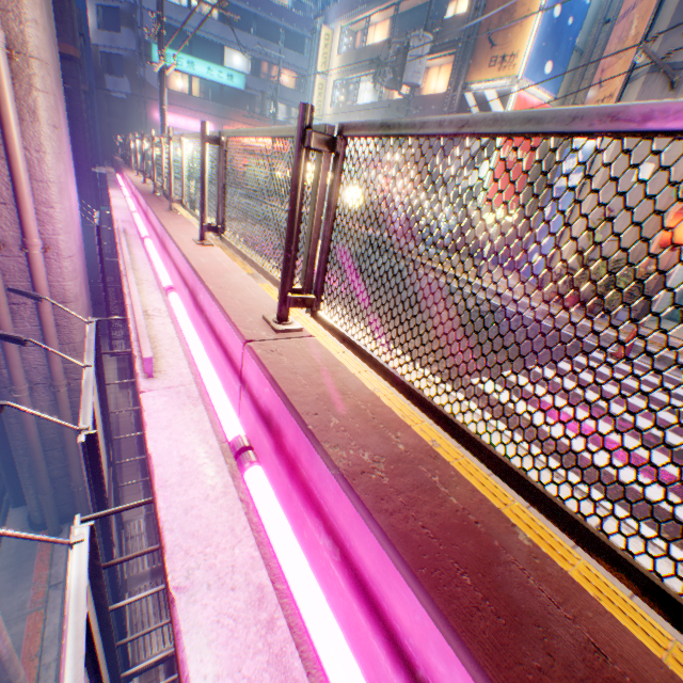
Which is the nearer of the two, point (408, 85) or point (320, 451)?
point (320, 451)

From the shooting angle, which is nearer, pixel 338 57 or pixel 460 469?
pixel 460 469

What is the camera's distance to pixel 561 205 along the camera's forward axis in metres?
10.7

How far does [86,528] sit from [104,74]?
132 ft

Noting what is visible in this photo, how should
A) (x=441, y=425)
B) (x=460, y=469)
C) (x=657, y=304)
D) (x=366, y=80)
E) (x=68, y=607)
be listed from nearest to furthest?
(x=441, y=425)
(x=68, y=607)
(x=460, y=469)
(x=657, y=304)
(x=366, y=80)

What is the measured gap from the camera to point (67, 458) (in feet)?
23.9

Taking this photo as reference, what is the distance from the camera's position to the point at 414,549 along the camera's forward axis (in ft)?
3.39

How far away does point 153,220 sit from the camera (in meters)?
5.84

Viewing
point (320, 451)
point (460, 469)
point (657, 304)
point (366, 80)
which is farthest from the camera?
point (366, 80)

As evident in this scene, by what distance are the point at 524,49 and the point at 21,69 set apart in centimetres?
1579

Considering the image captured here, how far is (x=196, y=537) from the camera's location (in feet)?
5.66

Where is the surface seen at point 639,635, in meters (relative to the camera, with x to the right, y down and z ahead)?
(1.65, 1.63, 1.89)

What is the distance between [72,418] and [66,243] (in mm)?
3344

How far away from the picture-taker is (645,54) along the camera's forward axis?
22.5ft

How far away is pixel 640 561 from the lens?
92.4 inches

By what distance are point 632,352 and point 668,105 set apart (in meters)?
8.67

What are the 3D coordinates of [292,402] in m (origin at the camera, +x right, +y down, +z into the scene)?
(-0.23, 0.29, 1.59)

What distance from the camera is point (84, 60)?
23.6 meters

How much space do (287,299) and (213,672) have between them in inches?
71.0

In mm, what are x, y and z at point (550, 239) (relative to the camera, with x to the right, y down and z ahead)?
(6701, -3273, 10969)

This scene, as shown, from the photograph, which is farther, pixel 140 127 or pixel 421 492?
pixel 140 127

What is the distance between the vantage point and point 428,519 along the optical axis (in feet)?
3.74

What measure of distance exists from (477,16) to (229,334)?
1908 cm
